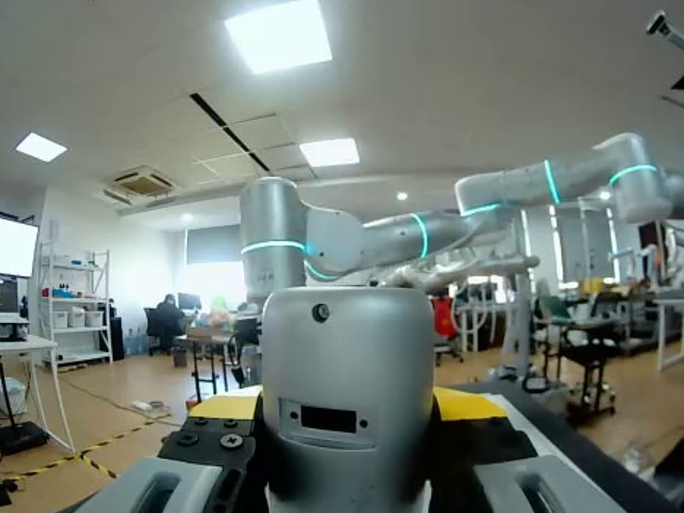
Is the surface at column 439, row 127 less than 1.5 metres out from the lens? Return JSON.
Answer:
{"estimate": false}
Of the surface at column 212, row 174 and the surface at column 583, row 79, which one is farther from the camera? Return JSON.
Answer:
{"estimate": "surface at column 212, row 174"}
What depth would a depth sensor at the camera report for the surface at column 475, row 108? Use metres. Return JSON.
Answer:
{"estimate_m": 2.46}
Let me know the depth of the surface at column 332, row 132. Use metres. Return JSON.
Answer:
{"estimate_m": 2.96}
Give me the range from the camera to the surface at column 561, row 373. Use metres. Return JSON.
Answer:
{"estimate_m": 2.36}
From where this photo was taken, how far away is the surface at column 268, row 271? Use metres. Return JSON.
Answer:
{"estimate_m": 0.43}
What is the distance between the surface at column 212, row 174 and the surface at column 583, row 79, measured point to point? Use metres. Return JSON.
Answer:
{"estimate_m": 4.28}
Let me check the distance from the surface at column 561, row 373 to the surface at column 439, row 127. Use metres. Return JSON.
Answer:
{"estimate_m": 2.81}
